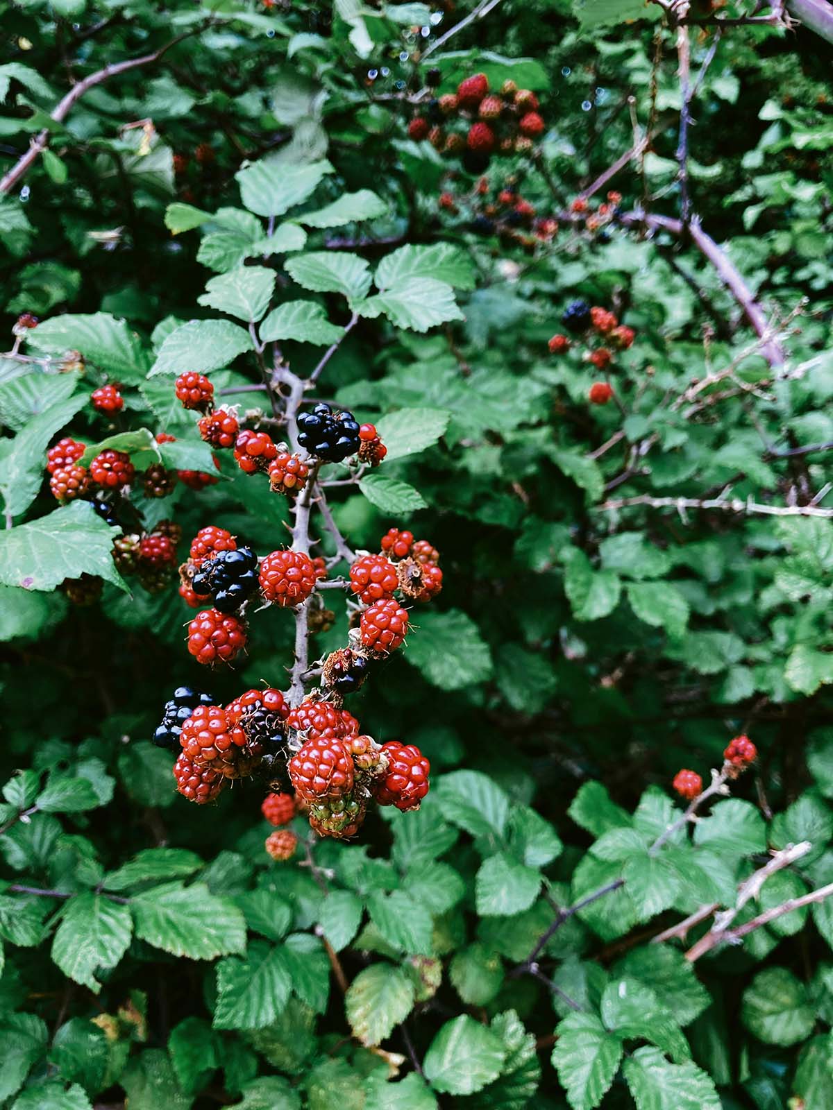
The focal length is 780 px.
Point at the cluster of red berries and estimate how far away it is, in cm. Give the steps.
Location: (480, 122)
Opposite edges: (408, 127), (543, 118)
Span in pixels = sqrt((543 - 408)^2 + (127 - 118)^2) = 135 px
True span: about 6.9 cm
Distance = focal length * true span / span in pixels = 780 * 6.9 / 135 = 39.9 cm
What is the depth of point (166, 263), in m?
0.388
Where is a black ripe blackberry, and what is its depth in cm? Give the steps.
Location: (228, 578)
Opposite edges: (201, 596), (257, 556)
Span in pixels = sqrt((257 - 201)^2 + (596 - 556)^2) = 69 px
True span: about 1.7 cm
Distance = focal length * true span / span in pixels = 780 * 1.7 / 69 = 19.2 cm
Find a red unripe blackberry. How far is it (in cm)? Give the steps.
Location: (402, 777)
Opposite edges: (399, 808), (408, 744)
Span in pixels = sqrt((408 - 399)^2 + (808 - 744)^2) = 65 px
True span: about 1.5 cm
Distance = focal length * true span / span in pixels = 780 * 1.5 / 65 = 18.0 cm
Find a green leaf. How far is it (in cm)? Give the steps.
Location: (96, 343)
Opposite edges: (38, 325), (147, 361)
Span in pixels = sqrt((147 - 38)^2 + (361 - 325)^2) = 115 px
True span: about 4.0 cm
Distance = focal length * true span / span in pixels = 780 * 4.0 / 115 = 27.1 cm
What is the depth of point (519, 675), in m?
0.375
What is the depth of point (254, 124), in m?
0.429
